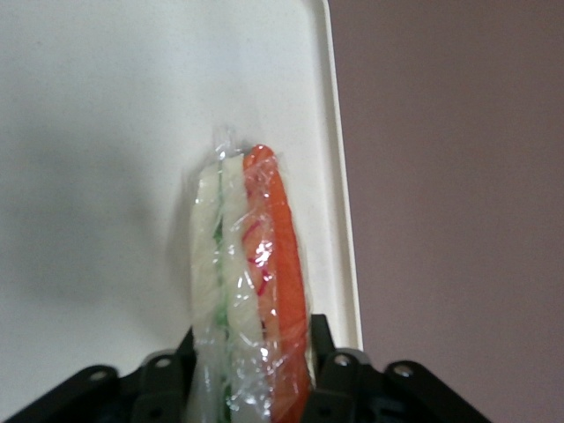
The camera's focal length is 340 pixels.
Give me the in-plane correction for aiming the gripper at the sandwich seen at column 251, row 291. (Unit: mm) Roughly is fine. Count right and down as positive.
[-4, -24]

